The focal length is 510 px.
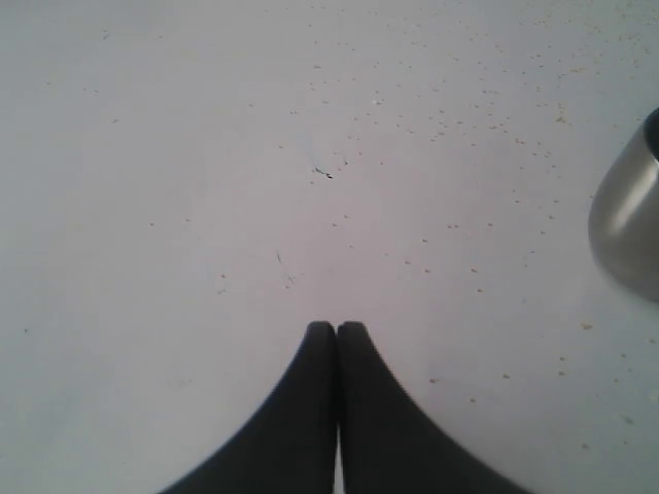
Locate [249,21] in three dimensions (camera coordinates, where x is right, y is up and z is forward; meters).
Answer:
(-0.068, 0.178, 0.446)

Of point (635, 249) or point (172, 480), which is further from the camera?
point (635, 249)

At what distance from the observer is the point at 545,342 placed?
23.9 cm

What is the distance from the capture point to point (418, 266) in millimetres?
269

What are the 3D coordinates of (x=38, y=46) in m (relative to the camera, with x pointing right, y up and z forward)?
(-0.241, 0.148, 0.427)

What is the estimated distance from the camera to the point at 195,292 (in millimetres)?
262

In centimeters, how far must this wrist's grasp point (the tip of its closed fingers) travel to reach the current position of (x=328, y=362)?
2.6

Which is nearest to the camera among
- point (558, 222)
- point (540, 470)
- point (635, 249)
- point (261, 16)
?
point (540, 470)

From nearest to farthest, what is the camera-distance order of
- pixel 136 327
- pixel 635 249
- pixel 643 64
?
pixel 635 249 → pixel 136 327 → pixel 643 64

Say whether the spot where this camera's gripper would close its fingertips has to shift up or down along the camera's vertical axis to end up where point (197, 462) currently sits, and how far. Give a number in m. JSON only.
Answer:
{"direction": "down", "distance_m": 0.065}

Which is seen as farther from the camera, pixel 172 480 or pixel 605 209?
pixel 605 209

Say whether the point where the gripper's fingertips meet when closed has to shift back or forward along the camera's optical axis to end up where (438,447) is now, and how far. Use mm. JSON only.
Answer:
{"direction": "back", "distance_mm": 51}

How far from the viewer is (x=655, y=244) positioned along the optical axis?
0.22 m

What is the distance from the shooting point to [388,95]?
1.215ft

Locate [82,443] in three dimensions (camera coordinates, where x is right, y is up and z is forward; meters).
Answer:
(-0.103, -0.092, 0.215)

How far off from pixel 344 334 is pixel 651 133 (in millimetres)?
188

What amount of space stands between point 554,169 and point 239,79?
0.23 metres

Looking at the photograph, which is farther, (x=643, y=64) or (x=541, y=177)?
(x=643, y=64)

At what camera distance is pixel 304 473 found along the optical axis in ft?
0.20

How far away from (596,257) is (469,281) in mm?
71

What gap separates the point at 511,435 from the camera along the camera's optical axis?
0.21 meters

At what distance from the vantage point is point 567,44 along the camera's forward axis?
0.41 m

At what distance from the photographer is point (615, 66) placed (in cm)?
38.5

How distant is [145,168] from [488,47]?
0.911 ft

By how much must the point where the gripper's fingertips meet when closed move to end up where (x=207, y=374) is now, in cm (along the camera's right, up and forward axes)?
(-5.7, -3.7, 11.3)

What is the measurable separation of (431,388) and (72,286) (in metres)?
0.19

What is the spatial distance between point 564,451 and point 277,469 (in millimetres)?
187
